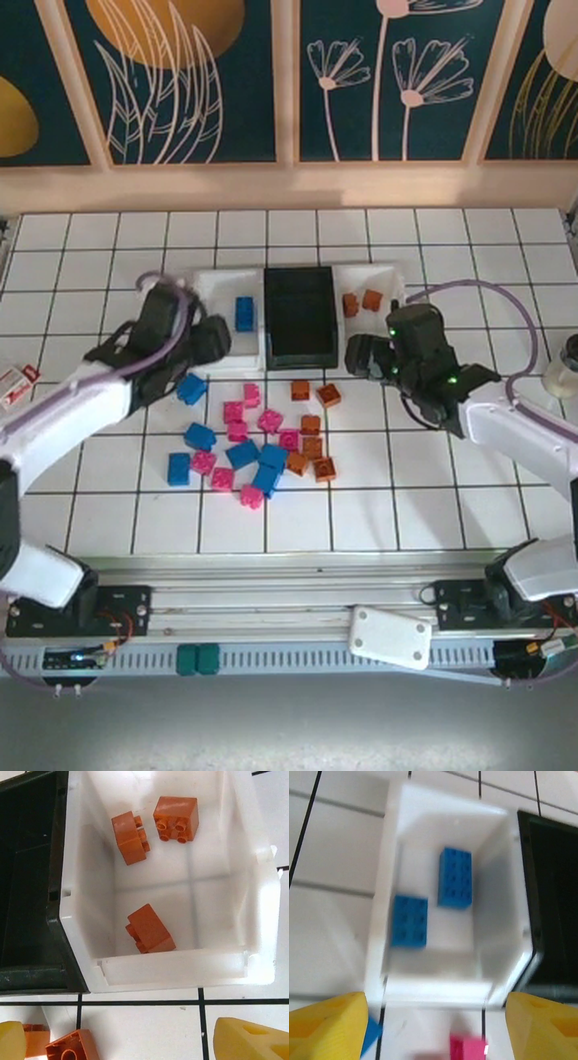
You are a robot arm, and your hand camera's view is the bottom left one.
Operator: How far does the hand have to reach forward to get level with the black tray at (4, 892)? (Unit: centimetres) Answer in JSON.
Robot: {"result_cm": 19.6}
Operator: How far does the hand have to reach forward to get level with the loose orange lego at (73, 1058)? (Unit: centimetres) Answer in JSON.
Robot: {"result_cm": 6.8}
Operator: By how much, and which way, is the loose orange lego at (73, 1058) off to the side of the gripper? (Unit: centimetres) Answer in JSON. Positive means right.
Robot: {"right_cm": -3.1}
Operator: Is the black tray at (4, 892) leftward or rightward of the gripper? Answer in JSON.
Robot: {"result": "left"}
